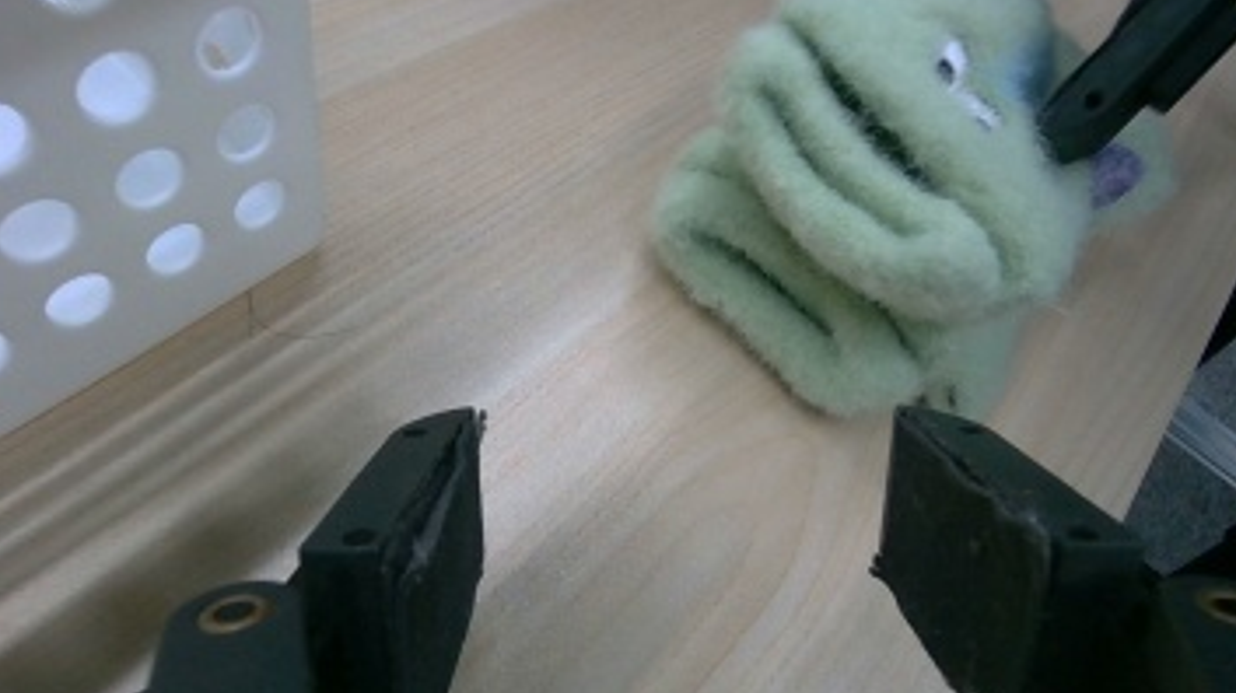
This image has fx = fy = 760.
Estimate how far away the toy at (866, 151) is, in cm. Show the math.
Physical size ≈ 7.6 cm
Edges: (735, 42), (1045, 299)
Size in pixels = sqrt((1045 - 735)^2 + (299 - 42)^2) = 403 px
Distance from the camera = focal length * physical size / size in pixels = 760 * 7.6 / 403 = 14.3 cm
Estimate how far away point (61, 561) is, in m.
0.11
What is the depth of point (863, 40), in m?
0.14
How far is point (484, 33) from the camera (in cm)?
19.2
